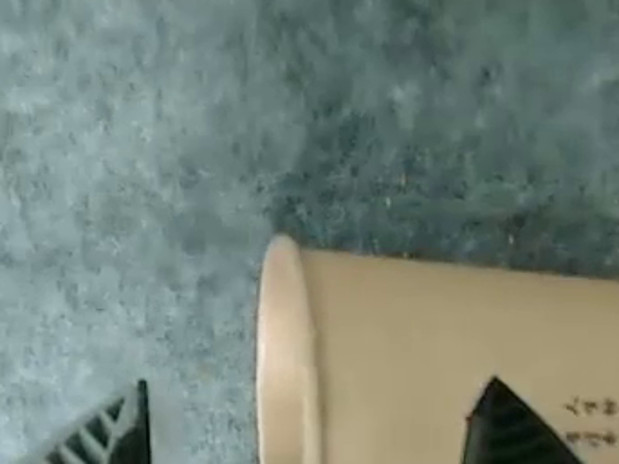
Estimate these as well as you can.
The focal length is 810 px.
In this image, the depth of the surface at <159, 351> is roughly 18.7 cm.
A string stretched from the surface at <58, 172> to the surface at <2, 316> would measure 3.7 cm.
The picture puts the surface at <58, 172> at a depth of 17.0 cm.
Relative to the camera, the surface at <491, 185> sits at a depth of 17.9 cm.
The surface at <145, 374> is at a depth of 18.9 cm.
Measured in 3D, the distance from the surface at <491, 185> to the surface at <145, 374> is 8.9 cm.
